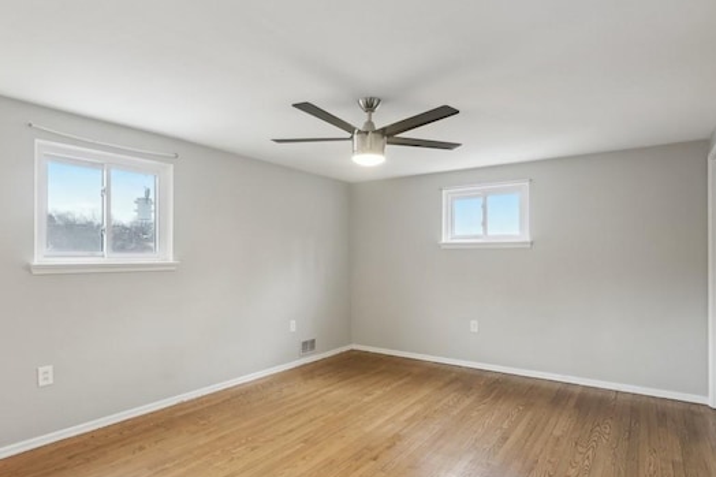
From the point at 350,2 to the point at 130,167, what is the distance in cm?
256

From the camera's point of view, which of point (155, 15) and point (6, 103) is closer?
point (155, 15)

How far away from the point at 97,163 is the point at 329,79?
203 centimetres

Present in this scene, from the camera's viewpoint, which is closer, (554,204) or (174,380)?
(174,380)

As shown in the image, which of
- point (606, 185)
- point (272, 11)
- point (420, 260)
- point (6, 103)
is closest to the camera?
point (272, 11)

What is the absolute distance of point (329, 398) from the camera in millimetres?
3787

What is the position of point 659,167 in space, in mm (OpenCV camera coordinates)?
(2713, -638, 3839)

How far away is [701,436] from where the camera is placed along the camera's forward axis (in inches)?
116

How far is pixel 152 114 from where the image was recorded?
307 cm

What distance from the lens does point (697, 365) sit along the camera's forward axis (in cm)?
364

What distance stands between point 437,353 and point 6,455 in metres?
3.96

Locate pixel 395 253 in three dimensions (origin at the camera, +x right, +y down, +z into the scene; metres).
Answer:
(0.48, 0.19, 5.40)

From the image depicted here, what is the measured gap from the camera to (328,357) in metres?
5.29

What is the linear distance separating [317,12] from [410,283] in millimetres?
3885

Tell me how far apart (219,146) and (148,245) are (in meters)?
1.09

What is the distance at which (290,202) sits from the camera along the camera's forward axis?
4878mm

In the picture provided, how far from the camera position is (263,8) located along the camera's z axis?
1.76 meters

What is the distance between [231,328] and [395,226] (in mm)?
2359

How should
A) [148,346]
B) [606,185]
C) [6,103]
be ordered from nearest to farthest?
[6,103]
[148,346]
[606,185]

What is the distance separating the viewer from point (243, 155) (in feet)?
14.1

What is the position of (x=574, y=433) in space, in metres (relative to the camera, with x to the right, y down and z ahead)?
(1.54, 1.39, 3.00)

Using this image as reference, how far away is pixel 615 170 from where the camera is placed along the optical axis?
159 inches
